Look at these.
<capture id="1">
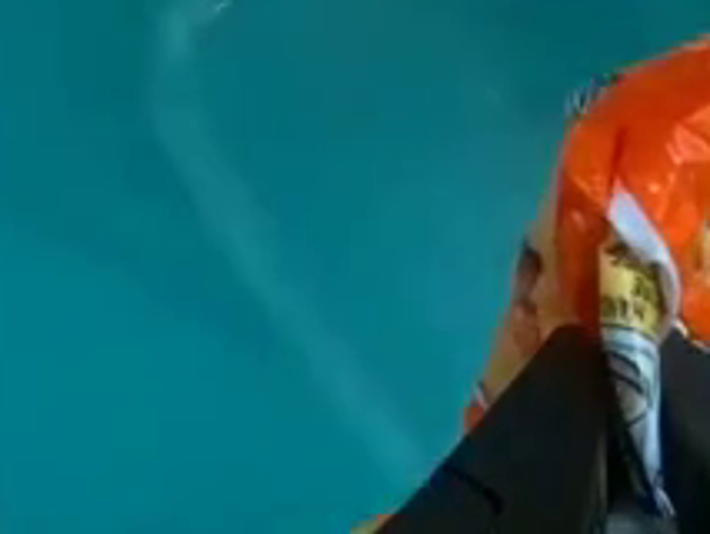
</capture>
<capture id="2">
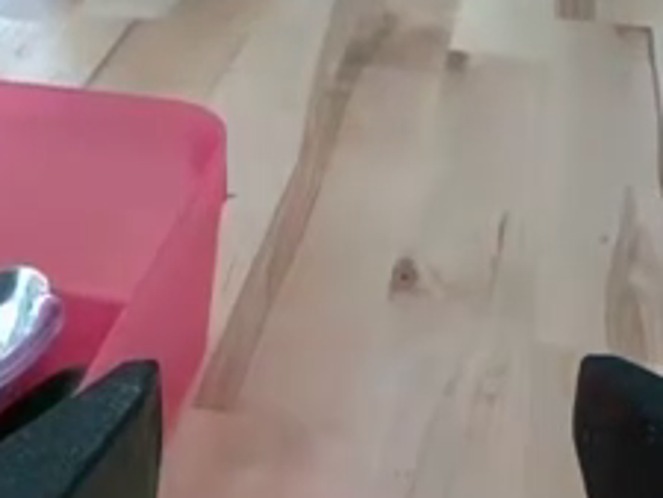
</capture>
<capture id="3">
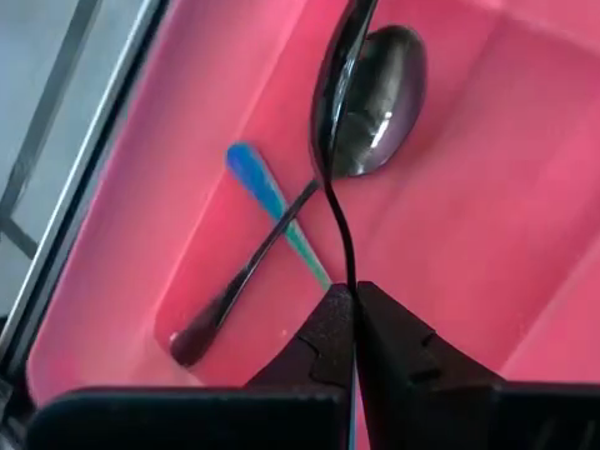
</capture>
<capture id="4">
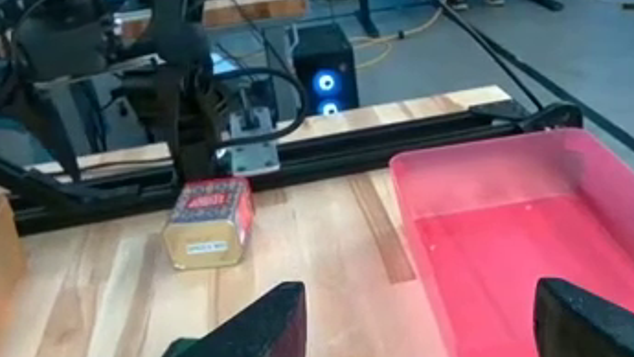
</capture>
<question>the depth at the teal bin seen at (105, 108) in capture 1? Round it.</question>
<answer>30cm</answer>
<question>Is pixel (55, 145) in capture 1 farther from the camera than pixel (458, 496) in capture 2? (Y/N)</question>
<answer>Y</answer>
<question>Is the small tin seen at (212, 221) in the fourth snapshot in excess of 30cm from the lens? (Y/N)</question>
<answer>Y</answer>
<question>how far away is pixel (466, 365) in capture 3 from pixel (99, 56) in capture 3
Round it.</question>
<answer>149cm</answer>
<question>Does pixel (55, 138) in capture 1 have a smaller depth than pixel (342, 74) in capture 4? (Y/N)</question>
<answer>Y</answer>
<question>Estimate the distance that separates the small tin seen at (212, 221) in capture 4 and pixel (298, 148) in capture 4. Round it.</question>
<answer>23cm</answer>
